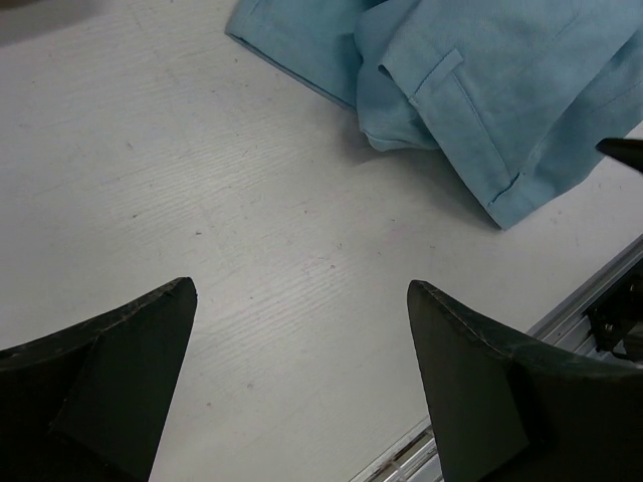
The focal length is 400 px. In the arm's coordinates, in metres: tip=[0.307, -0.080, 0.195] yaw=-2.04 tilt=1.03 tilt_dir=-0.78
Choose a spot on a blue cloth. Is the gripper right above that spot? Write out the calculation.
Blue cloth: at (512, 85)
Where the gripper would land: (206, 279)
Gap right in the image ≈ 0.234 m
Gap up in the image ≈ 0.166 m
Image right, in the arm's axes = (cos(yaw), sin(yaw)) = (cos(-2.04), sin(-2.04)) = (-0.452, -0.892)
Image up, in the arm's axes = (-sin(yaw), cos(yaw)) = (0.892, -0.452)
Move = gap right × image right + gap up × image up = 0.234 × (-0.452, -0.892) + 0.166 × (0.892, -0.452) = (0.042, -0.284) m
New position = tip + move = (0.307, -0.080) + (0.042, -0.284) = (0.349, -0.364) m
Length of the move = √(0.042² + (-0.284)²) = 0.287 m
Lined up (within 0.02 m)? 0.287 ≥ 0.02, so no
